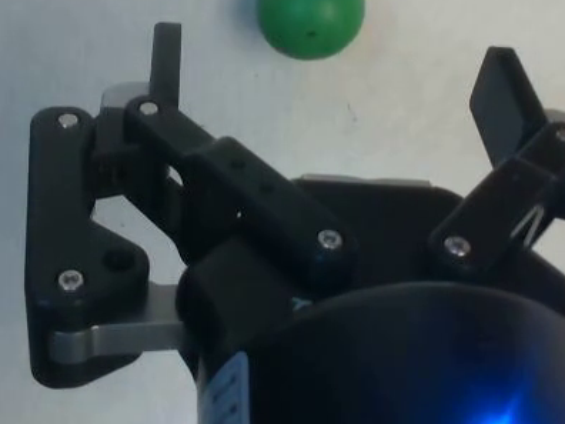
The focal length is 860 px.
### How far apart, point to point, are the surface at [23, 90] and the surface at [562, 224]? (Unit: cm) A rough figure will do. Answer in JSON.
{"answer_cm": 28}

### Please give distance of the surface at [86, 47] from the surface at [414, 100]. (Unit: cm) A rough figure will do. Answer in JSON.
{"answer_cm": 15}

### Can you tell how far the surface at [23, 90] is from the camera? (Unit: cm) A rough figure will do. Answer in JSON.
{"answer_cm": 40}

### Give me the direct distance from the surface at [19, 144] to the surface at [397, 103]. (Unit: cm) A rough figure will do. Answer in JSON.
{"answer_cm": 18}

